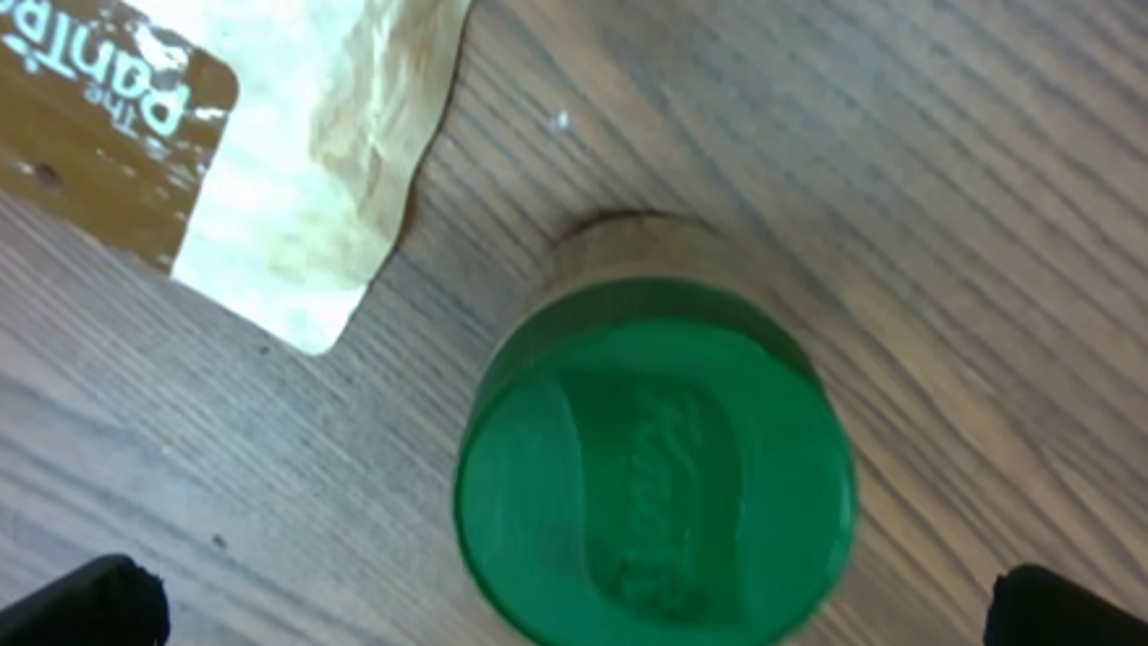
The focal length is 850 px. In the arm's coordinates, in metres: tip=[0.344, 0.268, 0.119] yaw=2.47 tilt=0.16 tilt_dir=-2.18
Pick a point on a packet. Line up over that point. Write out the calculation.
Packet: pixel (142, 9)
Going straight down, the gripper lands at: (594, 447)
Offset right in the picture: about -0.094 m
Offset up in the picture: about 0.068 m
Picture right, in the arm's axes = (cos(yaw), sin(yaw)) = (cos(2.47), sin(2.47)) = (-0.783, 0.622)
Picture up, in the arm's axes = (-sin(yaw), cos(yaw)) = (-0.622, -0.783)
Move = offset right * picture right + offset up * picture up = -0.094 * (-0.783, 0.622) + 0.068 * (-0.622, -0.783) = (0.031, -0.112) m
Target = tip + move = (0.344, 0.268) + (0.031, -0.112) = (0.375, 0.156) m
Distance to move = sqrt(0.031^2 + (-0.112)^2) = 0.116 m
Lined up to begin with (within 0.02 m)? 0.116 >= 0.02, so no
